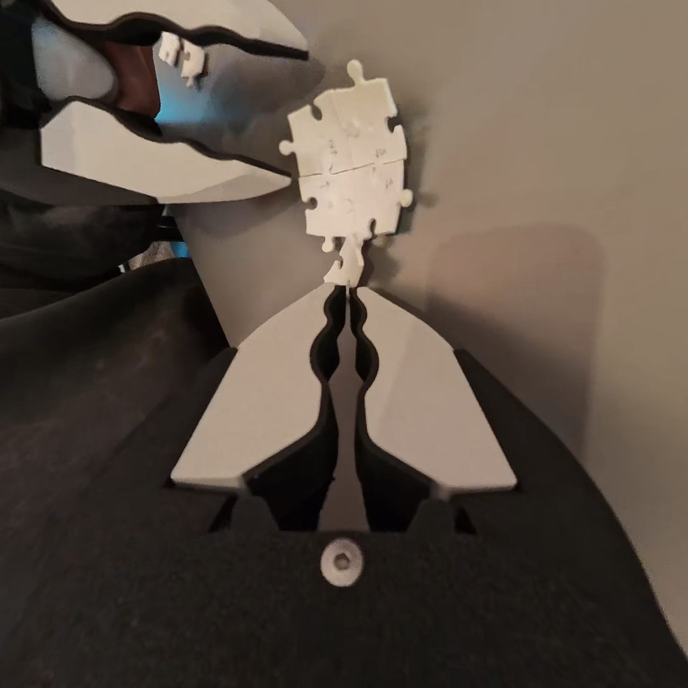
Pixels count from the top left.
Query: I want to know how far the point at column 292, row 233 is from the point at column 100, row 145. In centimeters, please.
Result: 8.3 centimeters
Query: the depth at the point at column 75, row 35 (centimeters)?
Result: 12.6 centimeters
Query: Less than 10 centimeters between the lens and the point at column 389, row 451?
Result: Yes
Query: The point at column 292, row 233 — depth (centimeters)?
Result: 17.6 centimeters
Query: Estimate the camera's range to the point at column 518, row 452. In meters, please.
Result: 0.070 meters
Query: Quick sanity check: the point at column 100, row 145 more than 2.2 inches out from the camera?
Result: Yes
